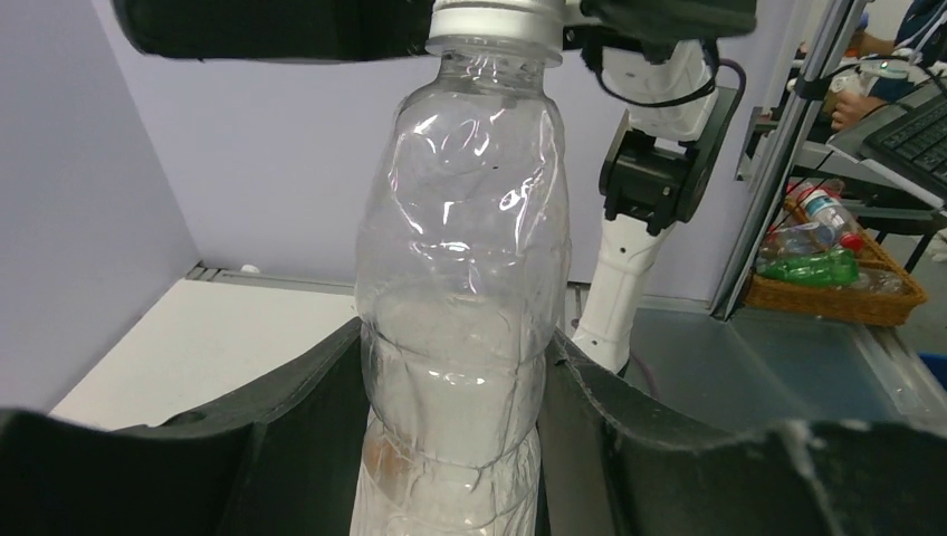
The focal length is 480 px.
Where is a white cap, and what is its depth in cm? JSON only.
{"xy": [514, 27], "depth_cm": 9.7}
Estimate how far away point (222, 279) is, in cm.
97.2
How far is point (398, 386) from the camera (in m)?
0.11
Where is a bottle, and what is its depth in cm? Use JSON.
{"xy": [461, 256], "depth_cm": 10.0}
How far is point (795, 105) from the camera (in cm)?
63.8
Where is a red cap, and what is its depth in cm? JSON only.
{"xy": [850, 240], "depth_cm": 89.8}
